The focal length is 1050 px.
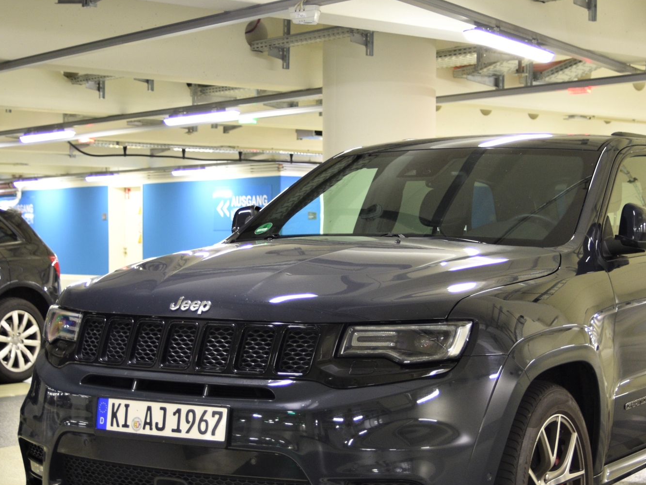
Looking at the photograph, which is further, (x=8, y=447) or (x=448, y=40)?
(x=448, y=40)

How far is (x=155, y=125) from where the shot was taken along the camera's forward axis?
57.6 ft

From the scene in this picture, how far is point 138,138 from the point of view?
840 inches

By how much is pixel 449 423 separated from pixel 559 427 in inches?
23.9

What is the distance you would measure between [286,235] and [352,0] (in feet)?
15.8

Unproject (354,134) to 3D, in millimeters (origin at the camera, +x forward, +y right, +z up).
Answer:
(10529, 317, 1081)

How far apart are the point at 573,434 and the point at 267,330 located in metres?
1.09

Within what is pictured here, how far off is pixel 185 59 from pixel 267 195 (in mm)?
14425

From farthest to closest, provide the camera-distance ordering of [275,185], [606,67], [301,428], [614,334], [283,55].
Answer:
[275,185]
[283,55]
[606,67]
[614,334]
[301,428]

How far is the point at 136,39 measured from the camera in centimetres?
951

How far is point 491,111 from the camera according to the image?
1877 cm

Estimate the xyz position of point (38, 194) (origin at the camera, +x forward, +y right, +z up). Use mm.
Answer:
(35308, -9510, 1582)

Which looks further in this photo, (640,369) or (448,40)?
(448,40)

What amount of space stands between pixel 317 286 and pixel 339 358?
0.28 metres

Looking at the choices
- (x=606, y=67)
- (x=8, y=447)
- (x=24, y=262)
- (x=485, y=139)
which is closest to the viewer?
(x=485, y=139)

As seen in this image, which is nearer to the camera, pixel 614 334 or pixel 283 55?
pixel 614 334

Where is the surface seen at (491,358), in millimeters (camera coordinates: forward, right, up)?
(2931, 474, -327)

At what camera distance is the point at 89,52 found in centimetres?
1072

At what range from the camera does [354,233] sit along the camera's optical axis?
4125 mm

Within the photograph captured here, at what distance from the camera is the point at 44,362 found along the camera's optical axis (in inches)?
135

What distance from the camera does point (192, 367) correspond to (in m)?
3.01

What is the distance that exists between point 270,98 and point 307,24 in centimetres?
336

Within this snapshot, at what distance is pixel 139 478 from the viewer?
305 cm
